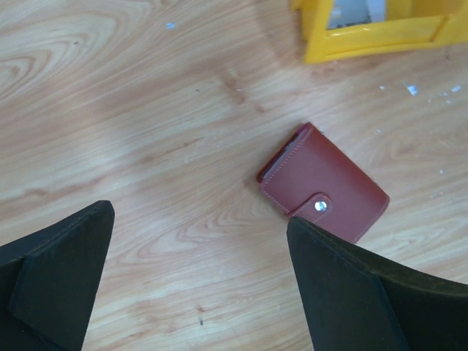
Operator: If the hand keeps moving straight where it points, how far until the fingertips are level with the yellow three-compartment bin located at x=426, y=23 in cm? A rough figure will do. Number only.
Robot: 17
Operator: Is the yellow three-compartment bin located at x=426, y=23 left or right of the robot hand?
Robot: right
Operator: how far in front of the tool tip is the red card holder located at x=312, y=180, along the approach
Answer in cm. A rough figure will do. Number only.
Robot: 10
Operator: gripper has to go left to reach the red card holder located at x=312, y=180? Reply YES or NO.
Robot: NO
